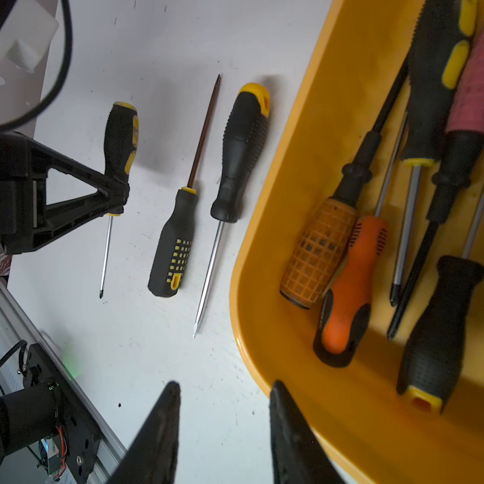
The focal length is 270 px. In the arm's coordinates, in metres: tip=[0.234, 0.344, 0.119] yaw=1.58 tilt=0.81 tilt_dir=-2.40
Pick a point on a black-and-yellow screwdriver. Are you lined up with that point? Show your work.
Black-and-yellow screwdriver: at (121, 138)
Spot straight below the gripper: (290, 351)
Offset right in the image ≈ -0.111 m
Offset up in the image ≈ 0.130 m
Image right, in the arm's axes = (cos(yaw), sin(yaw)) = (cos(1.58), sin(1.58)) = (-0.009, 1.000)
Image up, in the arm's axes = (-sin(yaw), cos(yaw)) = (-1.000, -0.009)
Move = offset right × image right + offset up × image up = -0.111 × (-0.009, 1.000) + 0.130 × (-1.000, -0.009) = (-0.129, -0.112) m
New position = tip + move = (0.234, 0.344) + (-0.129, -0.112) = (0.105, 0.232) m
Distance to move = √((-0.129)² + (-0.112)²) = 0.171 m
Lined up (within 0.02 m)? 0.171 ≥ 0.02, so no
